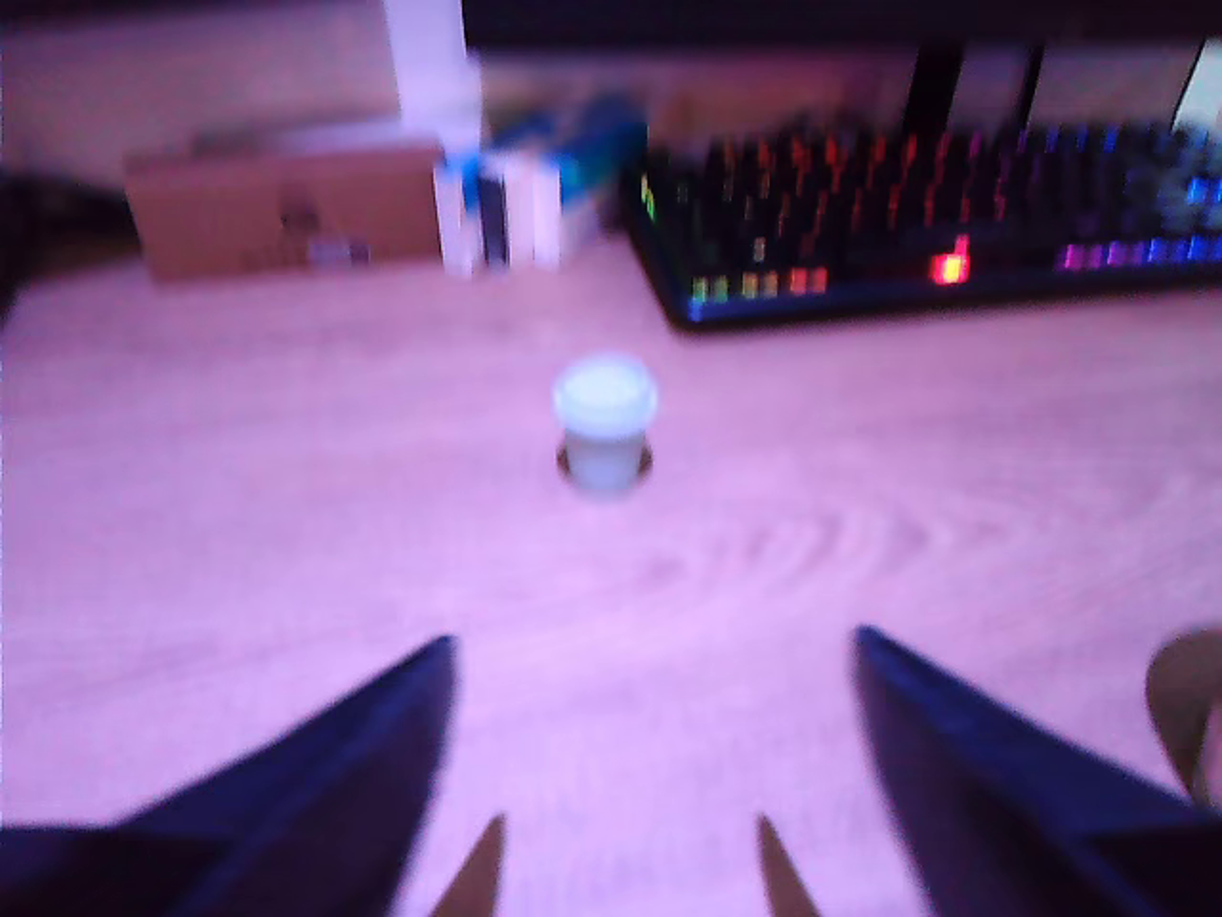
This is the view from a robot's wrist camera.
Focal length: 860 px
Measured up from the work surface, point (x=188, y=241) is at 0.024 m.
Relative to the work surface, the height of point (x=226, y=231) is 0.027 m.
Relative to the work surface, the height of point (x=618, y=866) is 0.000 m.
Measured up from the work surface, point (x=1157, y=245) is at 0.029 m.
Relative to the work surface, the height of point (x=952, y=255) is 0.031 m.
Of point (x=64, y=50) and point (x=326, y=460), point (x=64, y=50) is higher.
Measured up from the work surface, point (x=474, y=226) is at 0.024 m.
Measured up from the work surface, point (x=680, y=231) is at 0.037 m.
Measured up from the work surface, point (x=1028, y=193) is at 0.042 m.
